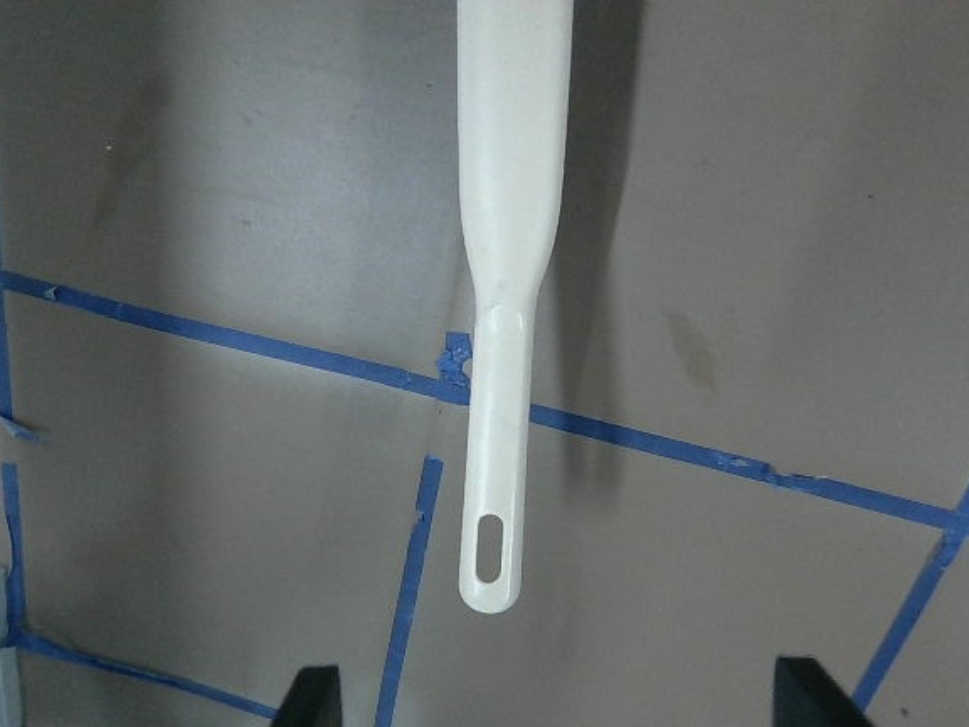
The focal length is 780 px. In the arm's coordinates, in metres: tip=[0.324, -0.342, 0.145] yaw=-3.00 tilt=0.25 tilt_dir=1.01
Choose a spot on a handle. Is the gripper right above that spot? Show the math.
Handle: pixel (500, 345)
Going straight down, the gripper lands at: (589, 422)
Offset right in the picture: about -0.027 m
Offset up in the picture: about 0.045 m
Picture right, in the arm's axes = (cos(yaw), sin(yaw)) = (cos(-3.00), sin(-3.00)) = (-0.990, -0.141)
Picture up, in the arm's axes = (-sin(yaw), cos(yaw)) = (0.141, -0.990)
Move = offset right * picture right + offset up * picture up = -0.027 * (-0.990, -0.141) + 0.045 * (0.141, -0.990) = (0.033, -0.041) m
Target = tip + move = (0.324, -0.342) + (0.033, -0.041) = (0.357, -0.383) m
Distance to move = sqrt(0.033^2 + (-0.041)^2) = 0.053 m
Lined up (within 0.02 m)? 0.053 >= 0.02, so no
